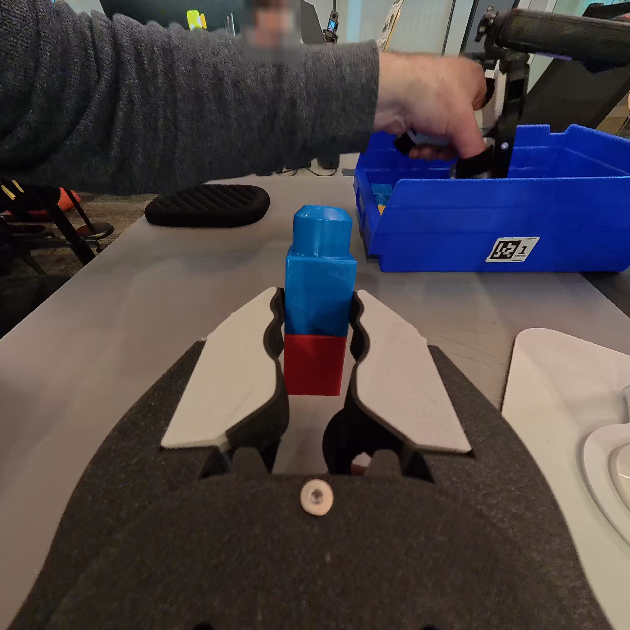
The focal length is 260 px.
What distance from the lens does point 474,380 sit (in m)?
0.202

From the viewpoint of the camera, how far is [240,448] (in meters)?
0.059

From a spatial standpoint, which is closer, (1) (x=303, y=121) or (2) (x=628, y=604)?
(2) (x=628, y=604)

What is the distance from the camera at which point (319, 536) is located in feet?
0.145

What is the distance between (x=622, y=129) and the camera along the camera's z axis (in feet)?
11.040

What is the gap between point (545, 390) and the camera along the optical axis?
0.627 ft

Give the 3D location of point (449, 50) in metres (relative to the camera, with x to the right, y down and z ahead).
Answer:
(1.851, -3.649, 3.640)

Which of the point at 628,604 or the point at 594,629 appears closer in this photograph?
the point at 594,629

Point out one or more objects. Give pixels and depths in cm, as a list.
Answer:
- grey table (136,306): 26.9 cm

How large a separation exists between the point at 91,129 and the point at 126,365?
194mm

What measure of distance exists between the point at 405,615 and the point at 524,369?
0.224 metres

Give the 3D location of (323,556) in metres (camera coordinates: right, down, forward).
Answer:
(0.001, 0.039, 0.042)

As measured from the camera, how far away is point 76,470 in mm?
163

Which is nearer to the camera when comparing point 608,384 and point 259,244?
point 608,384

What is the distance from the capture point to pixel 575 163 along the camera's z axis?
13.80 inches

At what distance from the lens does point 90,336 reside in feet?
0.789

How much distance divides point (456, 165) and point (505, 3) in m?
1.488

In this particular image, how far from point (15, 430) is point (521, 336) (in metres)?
0.391
